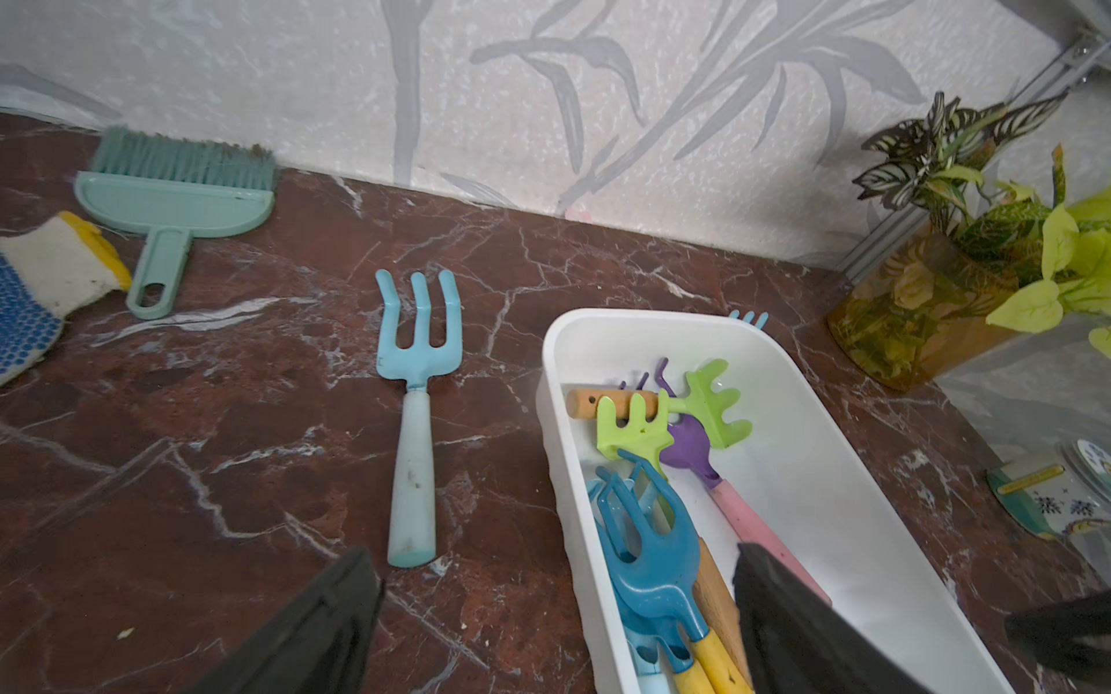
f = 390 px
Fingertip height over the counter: 16.4 cm
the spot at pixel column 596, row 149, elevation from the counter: 7.2 cm
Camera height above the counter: 26.3 cm
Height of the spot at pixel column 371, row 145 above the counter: 1.7 cm
